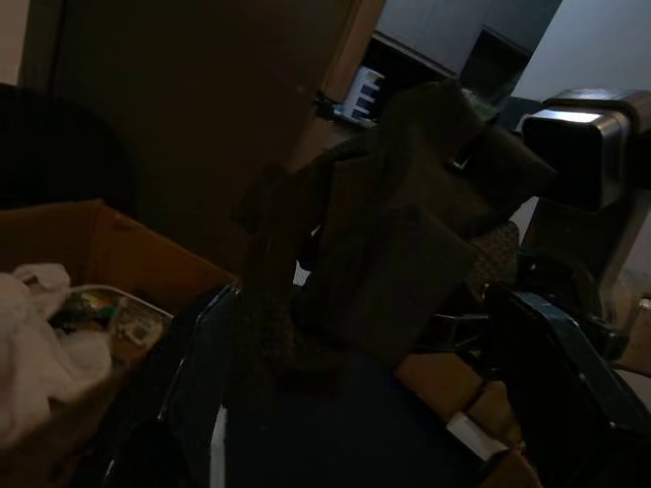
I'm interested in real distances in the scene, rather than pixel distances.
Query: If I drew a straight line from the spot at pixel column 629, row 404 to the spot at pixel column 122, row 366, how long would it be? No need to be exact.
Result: 46 centimeters
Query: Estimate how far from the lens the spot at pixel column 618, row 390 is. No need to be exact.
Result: 7 centimeters
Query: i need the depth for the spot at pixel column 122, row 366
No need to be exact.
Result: 43 centimeters
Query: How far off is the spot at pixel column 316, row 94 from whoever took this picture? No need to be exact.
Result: 84 centimeters
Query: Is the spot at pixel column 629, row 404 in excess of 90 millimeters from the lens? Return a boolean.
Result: false
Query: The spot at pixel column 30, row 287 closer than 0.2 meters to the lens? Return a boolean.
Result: false
